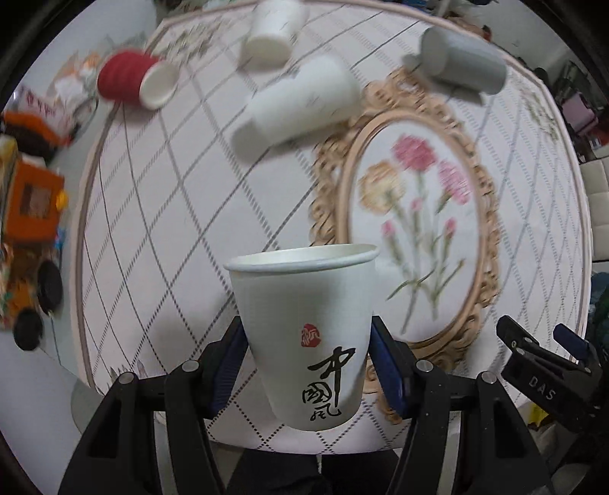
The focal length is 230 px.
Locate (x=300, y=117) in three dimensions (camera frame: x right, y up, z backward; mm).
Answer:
(-3, 95, -142)

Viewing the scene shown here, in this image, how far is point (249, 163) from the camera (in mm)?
182

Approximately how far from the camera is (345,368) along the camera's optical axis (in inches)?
3.35

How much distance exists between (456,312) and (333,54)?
0.291 metres

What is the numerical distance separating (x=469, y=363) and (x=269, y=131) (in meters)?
0.275

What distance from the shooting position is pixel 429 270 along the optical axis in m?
0.174

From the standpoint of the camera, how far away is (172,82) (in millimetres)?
177

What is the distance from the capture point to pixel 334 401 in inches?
3.46

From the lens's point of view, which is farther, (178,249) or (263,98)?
(178,249)

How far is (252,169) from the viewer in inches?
7.14

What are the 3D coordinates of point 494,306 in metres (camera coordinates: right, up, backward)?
(0.190, -0.053, -0.172)

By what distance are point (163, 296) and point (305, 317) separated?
0.165 meters

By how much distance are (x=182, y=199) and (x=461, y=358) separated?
30.1 centimetres

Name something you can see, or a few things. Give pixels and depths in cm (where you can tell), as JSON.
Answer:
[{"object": "white paper cup", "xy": [304, 324], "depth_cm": 7.7}, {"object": "round table", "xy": [172, 182], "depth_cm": 18.4}, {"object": "grey mug", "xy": [463, 61]}]

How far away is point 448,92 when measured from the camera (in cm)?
18.0

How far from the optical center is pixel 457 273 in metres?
0.173

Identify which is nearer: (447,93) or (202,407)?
(202,407)
